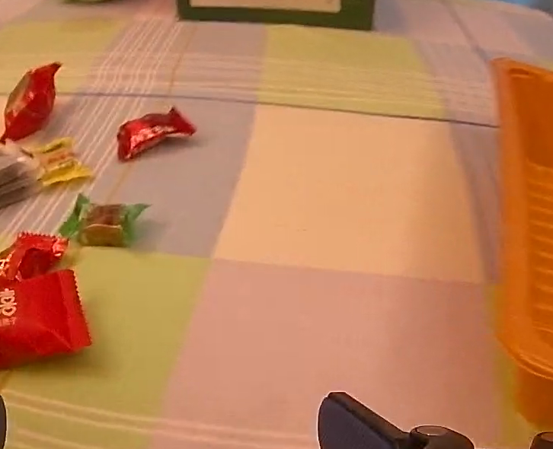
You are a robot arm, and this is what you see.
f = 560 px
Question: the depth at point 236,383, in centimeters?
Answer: 23.5

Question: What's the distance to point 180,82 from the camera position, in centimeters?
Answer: 44.5

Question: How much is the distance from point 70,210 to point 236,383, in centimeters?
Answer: 15.5

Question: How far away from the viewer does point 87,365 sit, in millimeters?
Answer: 235

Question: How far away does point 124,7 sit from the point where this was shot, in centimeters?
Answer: 60.2

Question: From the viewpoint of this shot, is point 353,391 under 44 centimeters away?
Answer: yes

